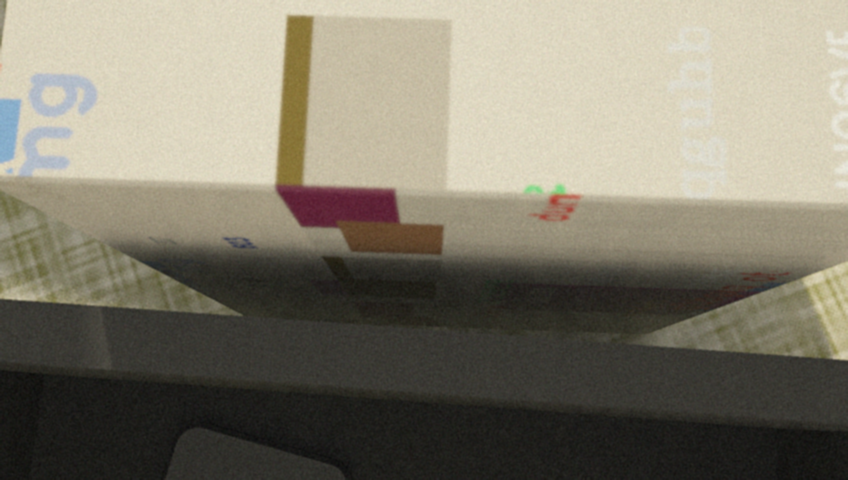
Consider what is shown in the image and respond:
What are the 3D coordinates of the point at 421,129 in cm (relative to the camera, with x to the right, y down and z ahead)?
(0.0, -1.7, 13.7)

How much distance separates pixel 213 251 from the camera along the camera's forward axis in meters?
0.19

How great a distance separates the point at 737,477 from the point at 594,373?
0.19 meters

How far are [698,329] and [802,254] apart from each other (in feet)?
0.59

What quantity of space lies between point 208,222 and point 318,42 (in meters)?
0.04

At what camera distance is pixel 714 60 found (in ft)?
0.46

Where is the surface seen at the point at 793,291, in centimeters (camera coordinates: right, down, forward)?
(14.3, 2.0, 34.7)

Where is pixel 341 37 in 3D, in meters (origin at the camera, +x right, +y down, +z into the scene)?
(-0.013, -0.032, 0.140)

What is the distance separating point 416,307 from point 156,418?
0.12m

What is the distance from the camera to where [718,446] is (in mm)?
334

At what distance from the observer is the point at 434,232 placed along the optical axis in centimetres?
16.4

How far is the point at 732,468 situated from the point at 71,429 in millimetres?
246

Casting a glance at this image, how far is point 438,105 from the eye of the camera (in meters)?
0.14

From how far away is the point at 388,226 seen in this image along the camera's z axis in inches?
6.30

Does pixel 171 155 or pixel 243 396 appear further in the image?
pixel 243 396

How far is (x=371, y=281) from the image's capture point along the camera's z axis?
22.9 cm

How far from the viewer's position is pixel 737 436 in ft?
1.10

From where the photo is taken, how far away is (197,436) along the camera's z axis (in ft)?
1.07

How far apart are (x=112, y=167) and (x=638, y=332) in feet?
0.79

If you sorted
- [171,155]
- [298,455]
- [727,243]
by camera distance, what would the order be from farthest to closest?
[298,455]
[727,243]
[171,155]

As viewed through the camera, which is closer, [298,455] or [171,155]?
[171,155]

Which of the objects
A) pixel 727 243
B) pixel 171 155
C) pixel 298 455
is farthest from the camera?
pixel 298 455

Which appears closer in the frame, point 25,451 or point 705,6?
point 705,6
